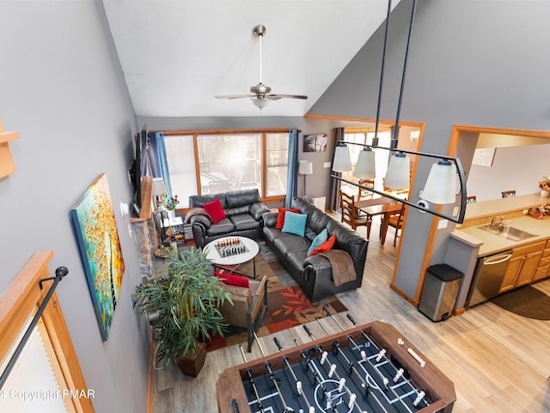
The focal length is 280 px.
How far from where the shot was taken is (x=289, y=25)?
3687 millimetres

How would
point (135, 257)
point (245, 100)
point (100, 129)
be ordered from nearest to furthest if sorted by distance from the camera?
1. point (100, 129)
2. point (135, 257)
3. point (245, 100)

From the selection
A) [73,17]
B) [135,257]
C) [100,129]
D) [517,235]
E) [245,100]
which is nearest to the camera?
[73,17]

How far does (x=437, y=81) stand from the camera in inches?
127

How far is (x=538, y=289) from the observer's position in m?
4.31

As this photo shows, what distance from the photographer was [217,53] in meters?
3.97

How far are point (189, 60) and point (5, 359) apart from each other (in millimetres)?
4145

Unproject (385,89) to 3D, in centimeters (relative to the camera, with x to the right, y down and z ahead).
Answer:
(152, -161, 388)

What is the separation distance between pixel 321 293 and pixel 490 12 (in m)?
3.69

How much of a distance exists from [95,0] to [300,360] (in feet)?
11.3

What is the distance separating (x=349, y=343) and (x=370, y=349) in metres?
0.17

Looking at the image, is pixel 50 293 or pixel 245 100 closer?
pixel 50 293

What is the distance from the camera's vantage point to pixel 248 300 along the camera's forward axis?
3.25 meters

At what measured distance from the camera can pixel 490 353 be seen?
3231mm

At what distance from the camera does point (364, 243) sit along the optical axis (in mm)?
4127

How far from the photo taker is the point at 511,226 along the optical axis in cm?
432

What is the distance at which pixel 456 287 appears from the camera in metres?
3.60

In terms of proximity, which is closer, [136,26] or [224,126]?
[136,26]

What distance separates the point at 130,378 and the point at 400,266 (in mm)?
3579

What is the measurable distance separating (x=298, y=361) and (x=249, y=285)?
157 cm

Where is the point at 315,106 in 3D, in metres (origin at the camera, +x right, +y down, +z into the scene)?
(0.87, -2.13, 6.05)

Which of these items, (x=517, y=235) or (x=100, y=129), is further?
(x=517, y=235)

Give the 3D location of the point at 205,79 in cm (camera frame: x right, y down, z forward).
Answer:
(-111, -203, 457)
